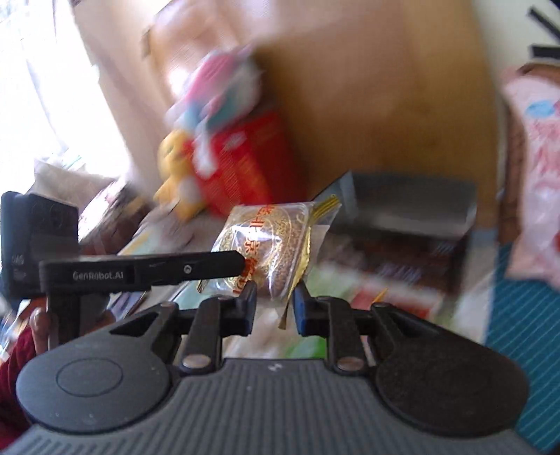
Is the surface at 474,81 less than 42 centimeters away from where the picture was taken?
yep
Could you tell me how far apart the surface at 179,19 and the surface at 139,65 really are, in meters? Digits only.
0.276
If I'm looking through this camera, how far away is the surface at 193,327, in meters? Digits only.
0.073
